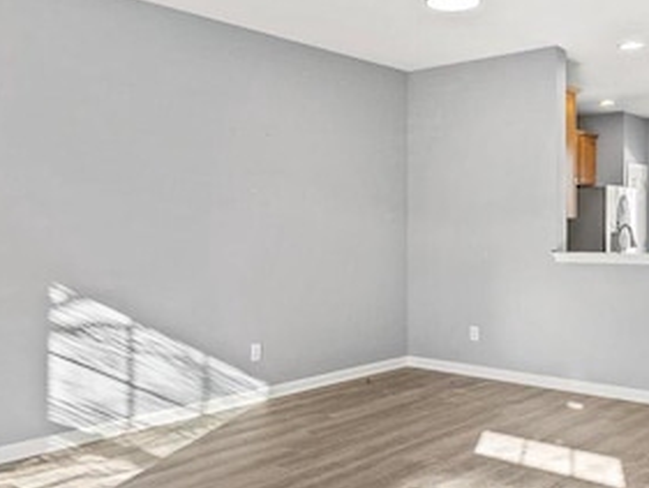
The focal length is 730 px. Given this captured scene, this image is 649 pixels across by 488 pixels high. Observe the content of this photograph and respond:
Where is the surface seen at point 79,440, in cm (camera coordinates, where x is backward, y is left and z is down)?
(-425, 139, 113)

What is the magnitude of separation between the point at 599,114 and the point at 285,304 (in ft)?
18.0

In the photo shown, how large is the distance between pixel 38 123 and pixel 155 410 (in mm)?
1823

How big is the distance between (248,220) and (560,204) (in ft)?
7.81

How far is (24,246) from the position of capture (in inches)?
160

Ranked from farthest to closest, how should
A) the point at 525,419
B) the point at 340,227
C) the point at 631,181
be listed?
1. the point at 631,181
2. the point at 340,227
3. the point at 525,419

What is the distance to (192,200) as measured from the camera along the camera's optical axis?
16.0 feet

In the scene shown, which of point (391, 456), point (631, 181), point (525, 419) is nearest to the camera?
point (391, 456)

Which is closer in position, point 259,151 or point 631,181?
point 259,151

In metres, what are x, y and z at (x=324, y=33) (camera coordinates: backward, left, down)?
(-5.30, -0.02, -1.46)

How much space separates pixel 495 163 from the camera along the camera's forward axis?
590 cm

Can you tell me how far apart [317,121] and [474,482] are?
320 cm

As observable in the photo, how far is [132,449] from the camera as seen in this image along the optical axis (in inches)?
163

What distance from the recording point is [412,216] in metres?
6.48

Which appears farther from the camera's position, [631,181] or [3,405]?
[631,181]

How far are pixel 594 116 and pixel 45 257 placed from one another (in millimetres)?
7108

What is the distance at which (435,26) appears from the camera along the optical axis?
504cm

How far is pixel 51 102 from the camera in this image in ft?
13.8

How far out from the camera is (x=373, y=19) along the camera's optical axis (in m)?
4.91

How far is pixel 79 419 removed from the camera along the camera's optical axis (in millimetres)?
4264

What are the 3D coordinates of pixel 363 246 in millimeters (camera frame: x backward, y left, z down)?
(-6100, -338, 31)

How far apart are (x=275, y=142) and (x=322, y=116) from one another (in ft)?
1.79
